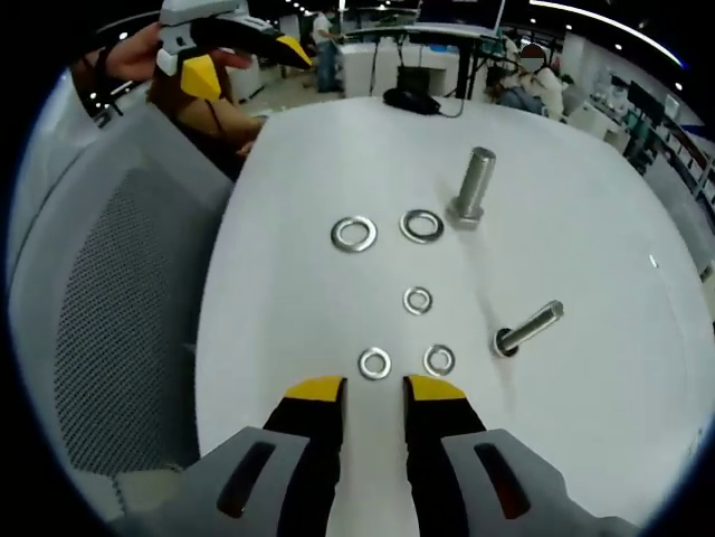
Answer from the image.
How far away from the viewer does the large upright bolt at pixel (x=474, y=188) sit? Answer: 15.3 centimeters
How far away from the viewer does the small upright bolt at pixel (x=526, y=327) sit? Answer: 10.0 centimeters
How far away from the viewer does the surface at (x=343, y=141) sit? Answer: 27.3 centimeters
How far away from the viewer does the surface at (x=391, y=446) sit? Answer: 10.5 centimeters
